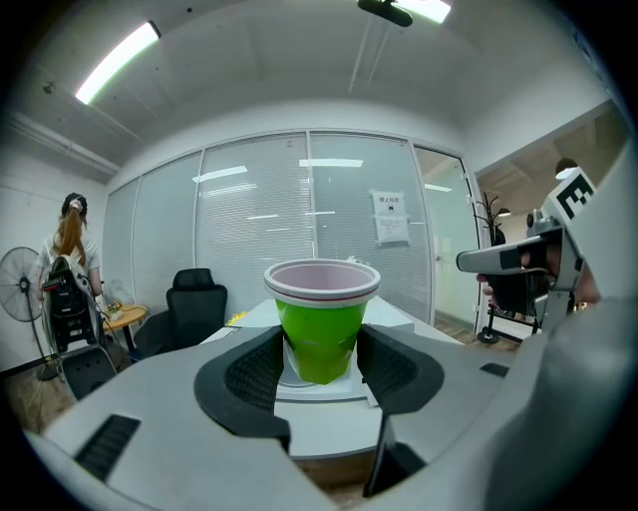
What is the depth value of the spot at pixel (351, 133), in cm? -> 130.7 cm.
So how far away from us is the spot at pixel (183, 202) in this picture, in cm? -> 117.5 cm.
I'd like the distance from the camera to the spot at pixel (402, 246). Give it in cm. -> 129.6 cm.
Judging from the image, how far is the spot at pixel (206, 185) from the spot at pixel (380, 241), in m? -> 1.727 m.
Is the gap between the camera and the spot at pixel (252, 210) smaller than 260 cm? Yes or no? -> Yes.
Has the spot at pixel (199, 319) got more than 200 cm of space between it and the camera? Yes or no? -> No.
